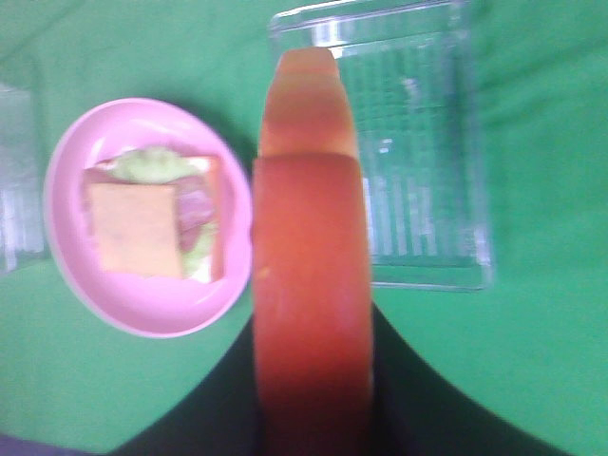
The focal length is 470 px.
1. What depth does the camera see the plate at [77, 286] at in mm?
419
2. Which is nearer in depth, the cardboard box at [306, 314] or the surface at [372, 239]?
No cardboard box visible.
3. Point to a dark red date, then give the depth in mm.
Dark red date not found.
